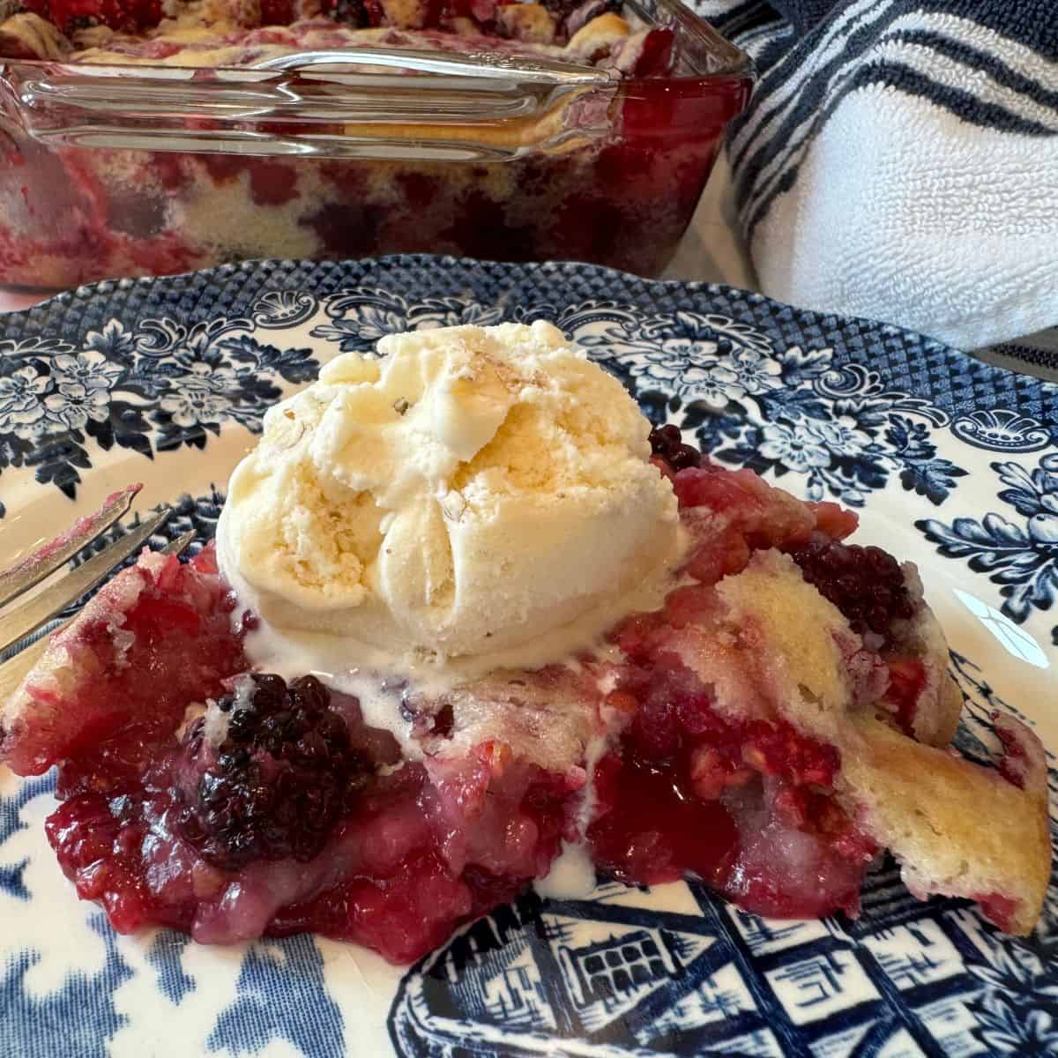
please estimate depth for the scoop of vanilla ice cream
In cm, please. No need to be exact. 19 cm
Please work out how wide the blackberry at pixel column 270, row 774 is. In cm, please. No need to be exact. 2 cm
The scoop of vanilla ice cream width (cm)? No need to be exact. 6 cm
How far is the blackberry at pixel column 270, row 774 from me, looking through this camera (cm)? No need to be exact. 18 cm
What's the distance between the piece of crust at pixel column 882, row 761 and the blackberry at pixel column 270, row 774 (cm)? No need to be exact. 8 cm
